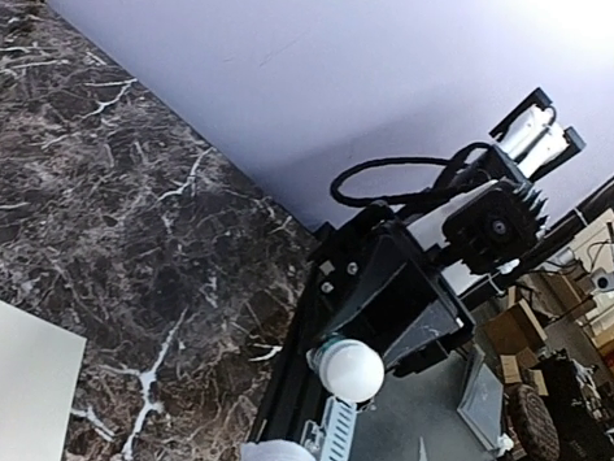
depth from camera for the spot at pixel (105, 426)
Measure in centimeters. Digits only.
30

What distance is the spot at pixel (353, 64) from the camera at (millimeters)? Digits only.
670

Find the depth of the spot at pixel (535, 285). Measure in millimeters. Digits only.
4087

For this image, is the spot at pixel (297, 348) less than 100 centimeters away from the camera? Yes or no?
yes

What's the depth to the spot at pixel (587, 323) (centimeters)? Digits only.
451

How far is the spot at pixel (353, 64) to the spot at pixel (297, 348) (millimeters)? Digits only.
438

